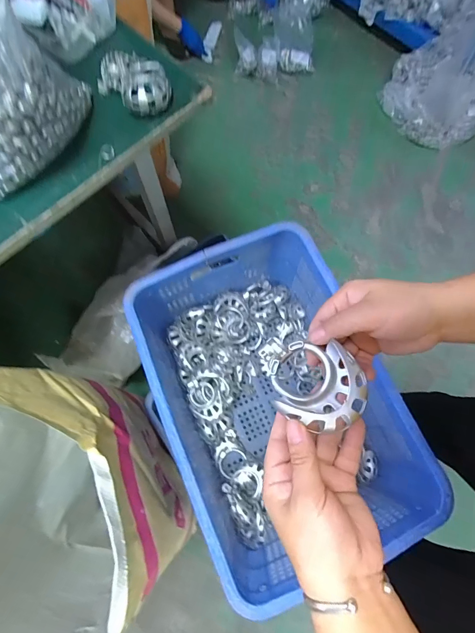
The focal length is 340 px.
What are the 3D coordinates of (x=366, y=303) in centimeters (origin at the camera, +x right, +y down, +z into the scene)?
(10.2, -1.0, 26.9)

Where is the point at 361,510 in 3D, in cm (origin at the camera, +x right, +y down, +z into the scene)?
(9.0, 14.1, 24.7)

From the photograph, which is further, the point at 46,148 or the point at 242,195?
the point at 242,195

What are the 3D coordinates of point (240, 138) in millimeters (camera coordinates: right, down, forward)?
(10, -699, 1337)

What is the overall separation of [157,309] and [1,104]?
0.390m

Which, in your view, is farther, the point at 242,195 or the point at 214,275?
the point at 242,195

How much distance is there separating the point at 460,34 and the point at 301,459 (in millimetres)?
1392

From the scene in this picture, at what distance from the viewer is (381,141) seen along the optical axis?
126.8cm

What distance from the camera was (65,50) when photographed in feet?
1.750

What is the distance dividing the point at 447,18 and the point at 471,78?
0.756 feet

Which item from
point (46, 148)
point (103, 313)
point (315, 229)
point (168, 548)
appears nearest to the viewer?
point (46, 148)

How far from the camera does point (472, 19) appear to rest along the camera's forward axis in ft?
3.259

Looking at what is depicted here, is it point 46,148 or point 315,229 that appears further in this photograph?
point 315,229

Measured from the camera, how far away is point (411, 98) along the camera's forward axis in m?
1.205

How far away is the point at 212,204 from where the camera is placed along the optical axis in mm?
1416

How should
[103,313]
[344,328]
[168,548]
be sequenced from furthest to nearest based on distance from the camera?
[103,313]
[168,548]
[344,328]

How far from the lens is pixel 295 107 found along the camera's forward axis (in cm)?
136.7

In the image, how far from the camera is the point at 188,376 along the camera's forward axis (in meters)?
0.740

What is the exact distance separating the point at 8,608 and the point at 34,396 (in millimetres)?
314

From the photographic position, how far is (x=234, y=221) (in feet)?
4.775

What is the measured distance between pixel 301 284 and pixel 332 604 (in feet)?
1.852

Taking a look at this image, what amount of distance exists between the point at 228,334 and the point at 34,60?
543 mm

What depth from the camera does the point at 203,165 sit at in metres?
1.348
